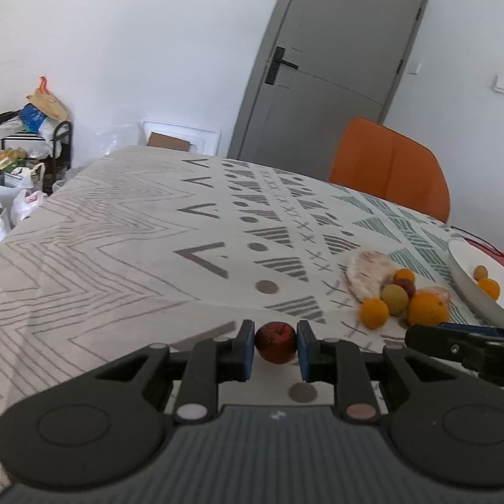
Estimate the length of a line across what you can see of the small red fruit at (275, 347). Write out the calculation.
Real size ≈ 2.0 cm
Opposite edges: (275, 321), (275, 364)
Size in pixels = 364 - 321 = 43 px
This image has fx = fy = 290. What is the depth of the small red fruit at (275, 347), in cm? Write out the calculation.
Depth = focal length × real size / size in pixels = 290 × 2.0 / 43 = 13.5 cm
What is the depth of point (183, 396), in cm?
6.4
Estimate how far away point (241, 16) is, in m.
1.141
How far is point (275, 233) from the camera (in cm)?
29.4
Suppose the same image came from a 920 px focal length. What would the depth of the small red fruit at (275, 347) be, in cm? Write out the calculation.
Depth = focal length × real size / size in pixels = 920 × 2.0 / 43 = 42.8 cm
